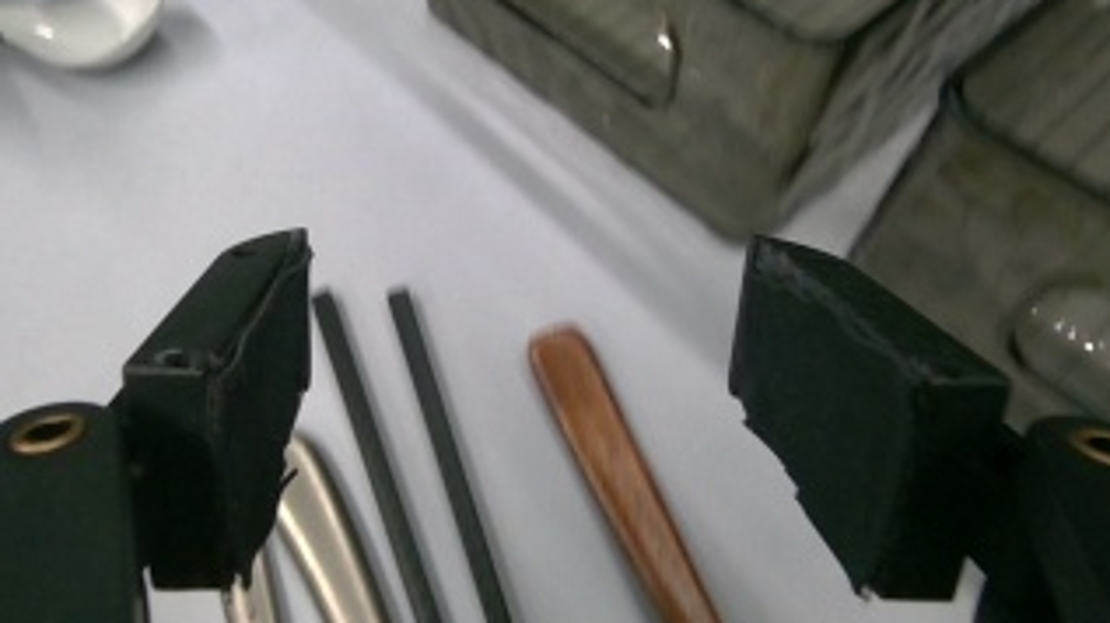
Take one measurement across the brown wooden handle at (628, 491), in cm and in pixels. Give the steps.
Actual size ≈ 1.4 cm
Opposite edges: (599, 506), (653, 480)
Size in pixels = √((653 - 599)² + (506 - 480)²) = 60 px
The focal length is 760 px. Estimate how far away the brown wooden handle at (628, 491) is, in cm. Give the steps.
Depth = focal length × actual size / size in pixels = 760 × 1.4 / 60 = 17.7 cm
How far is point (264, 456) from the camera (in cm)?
8.0
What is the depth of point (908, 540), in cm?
7.0
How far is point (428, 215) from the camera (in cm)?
23.0
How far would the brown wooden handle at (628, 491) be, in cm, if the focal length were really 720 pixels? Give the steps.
Depth = focal length × actual size / size in pixels = 720 × 1.4 / 60 = 16.8 cm
